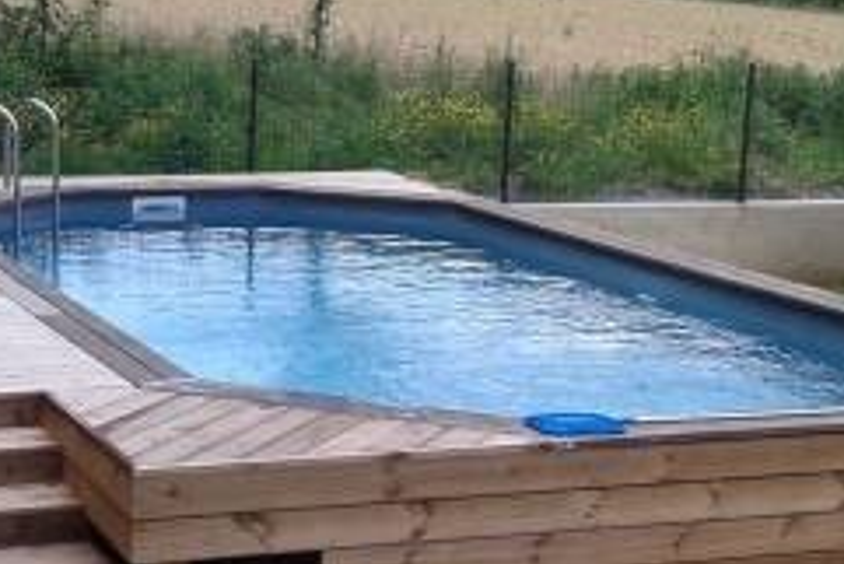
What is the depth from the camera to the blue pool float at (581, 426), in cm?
429.5
